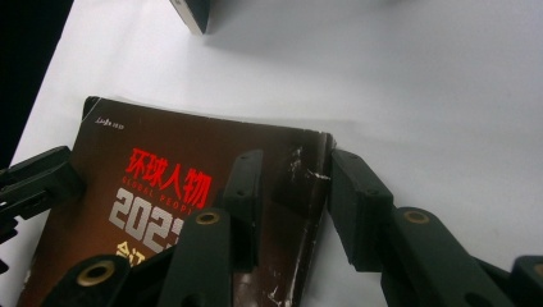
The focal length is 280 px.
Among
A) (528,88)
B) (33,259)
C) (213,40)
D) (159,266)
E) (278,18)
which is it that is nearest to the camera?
(159,266)

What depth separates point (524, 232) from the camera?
3.06 inches

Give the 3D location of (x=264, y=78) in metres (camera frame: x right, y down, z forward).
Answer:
(-0.003, -0.038, 0.142)

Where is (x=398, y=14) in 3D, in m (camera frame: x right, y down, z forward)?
(0.052, -0.057, 0.112)

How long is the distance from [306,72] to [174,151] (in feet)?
0.28

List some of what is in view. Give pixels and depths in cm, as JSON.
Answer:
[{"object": "scuffed cover", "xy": [178, 147], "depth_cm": 15.8}]

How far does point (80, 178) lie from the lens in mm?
202

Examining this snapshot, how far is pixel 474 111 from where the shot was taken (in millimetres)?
91

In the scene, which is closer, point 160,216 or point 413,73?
point 413,73

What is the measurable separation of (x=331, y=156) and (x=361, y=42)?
0.06 m

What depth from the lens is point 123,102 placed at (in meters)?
0.20

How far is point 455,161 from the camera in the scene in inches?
3.55

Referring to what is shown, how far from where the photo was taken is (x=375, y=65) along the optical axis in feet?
0.37

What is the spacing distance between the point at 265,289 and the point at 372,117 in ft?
0.24

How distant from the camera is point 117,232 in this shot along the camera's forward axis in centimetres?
17.0

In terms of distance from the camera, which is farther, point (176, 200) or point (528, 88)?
point (176, 200)

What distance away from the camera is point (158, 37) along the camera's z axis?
0.21m
